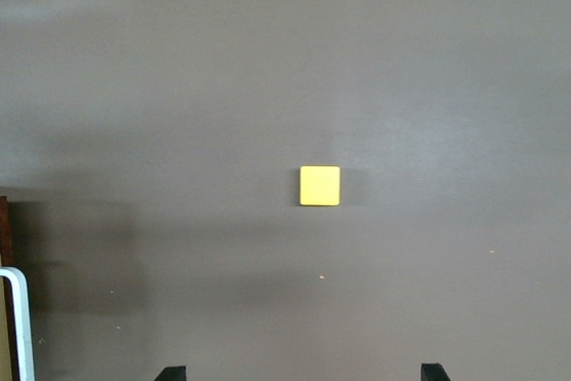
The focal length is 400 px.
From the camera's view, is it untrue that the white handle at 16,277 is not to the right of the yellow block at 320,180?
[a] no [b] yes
a
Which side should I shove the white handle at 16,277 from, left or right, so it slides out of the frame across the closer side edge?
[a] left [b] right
b
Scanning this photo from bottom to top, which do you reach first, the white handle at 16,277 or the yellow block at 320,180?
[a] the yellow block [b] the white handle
b
